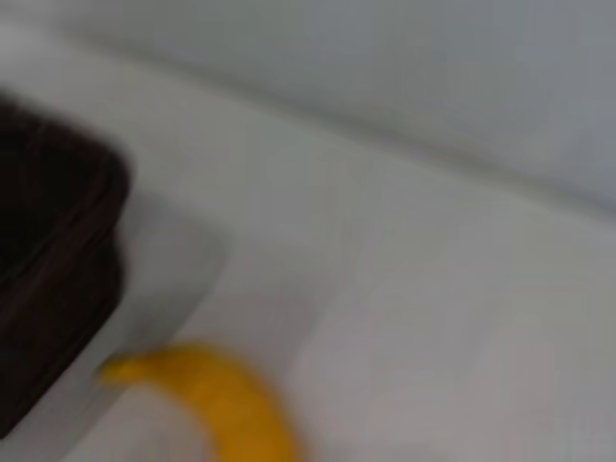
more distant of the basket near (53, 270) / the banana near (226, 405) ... banana
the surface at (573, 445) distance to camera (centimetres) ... 31.8
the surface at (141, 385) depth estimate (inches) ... 13.4
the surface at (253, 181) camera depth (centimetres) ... 44.3
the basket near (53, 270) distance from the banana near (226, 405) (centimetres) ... 11.7
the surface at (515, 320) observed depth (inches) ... 14.5
